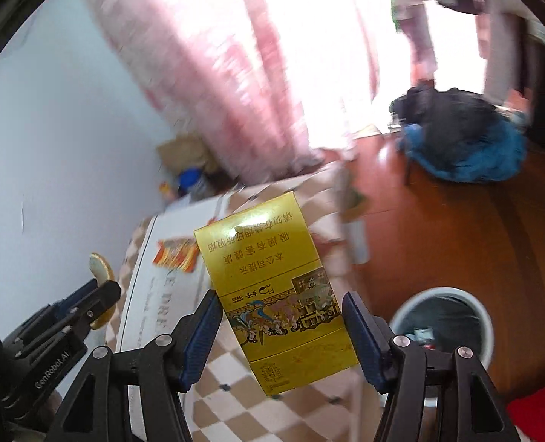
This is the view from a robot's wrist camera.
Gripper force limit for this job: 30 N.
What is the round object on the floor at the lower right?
A bin with a white rim
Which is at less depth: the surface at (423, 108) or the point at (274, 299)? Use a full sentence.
Of the two, the surface at (423, 108) and the point at (274, 299), the one nearest the camera is the point at (274, 299).
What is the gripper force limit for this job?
30 N
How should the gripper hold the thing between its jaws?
Grip it gently so the packet isn't crushed.
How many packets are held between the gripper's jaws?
One
